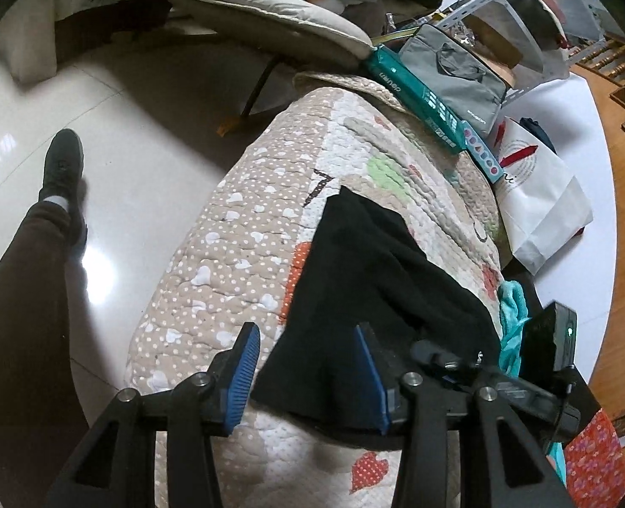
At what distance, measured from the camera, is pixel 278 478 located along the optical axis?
12.8 centimetres

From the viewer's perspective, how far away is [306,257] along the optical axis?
0.221m

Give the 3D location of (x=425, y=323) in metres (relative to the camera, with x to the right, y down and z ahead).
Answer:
(0.119, 0.071, 0.247)

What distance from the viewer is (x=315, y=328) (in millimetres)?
187

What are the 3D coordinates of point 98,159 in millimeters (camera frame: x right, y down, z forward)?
(-500, -226, 426)

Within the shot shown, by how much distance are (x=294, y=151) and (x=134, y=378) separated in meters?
0.283

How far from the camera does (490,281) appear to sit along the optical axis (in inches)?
20.31

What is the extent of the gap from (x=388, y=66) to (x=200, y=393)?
0.657 metres

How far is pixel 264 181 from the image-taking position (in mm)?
261

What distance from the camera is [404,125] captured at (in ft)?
1.804

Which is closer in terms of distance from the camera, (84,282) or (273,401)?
(273,401)

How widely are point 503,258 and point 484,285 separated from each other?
308 mm

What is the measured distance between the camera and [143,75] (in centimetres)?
56.6

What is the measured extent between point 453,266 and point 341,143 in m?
0.291

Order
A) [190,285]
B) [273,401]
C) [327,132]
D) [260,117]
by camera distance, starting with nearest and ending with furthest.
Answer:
1. [273,401]
2. [190,285]
3. [327,132]
4. [260,117]

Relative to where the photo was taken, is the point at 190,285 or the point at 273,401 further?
the point at 190,285

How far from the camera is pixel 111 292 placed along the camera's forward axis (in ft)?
1.246

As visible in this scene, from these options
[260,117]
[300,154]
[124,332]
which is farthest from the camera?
[260,117]

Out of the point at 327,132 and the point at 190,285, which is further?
the point at 327,132

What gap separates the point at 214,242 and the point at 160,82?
0.789m

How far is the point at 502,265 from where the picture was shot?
0.684 metres

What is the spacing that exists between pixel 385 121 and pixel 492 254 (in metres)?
0.463

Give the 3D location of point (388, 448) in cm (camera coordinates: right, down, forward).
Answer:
(7.0, 17.4, 17.8)
